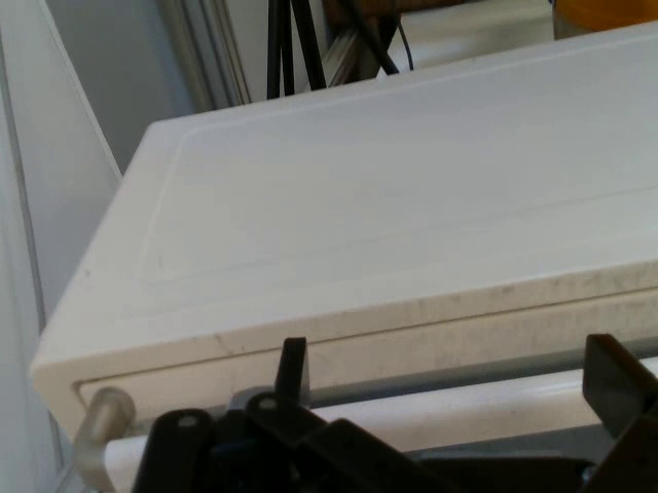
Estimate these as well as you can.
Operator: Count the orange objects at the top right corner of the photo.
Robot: There is one orange object in the top right corner.
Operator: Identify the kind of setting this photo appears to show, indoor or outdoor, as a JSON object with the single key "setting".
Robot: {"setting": "indoor"}
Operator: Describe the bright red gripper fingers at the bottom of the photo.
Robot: The gripper fingers at the bottom are black, not red.
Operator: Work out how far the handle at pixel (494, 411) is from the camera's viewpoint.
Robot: 10.2 inches
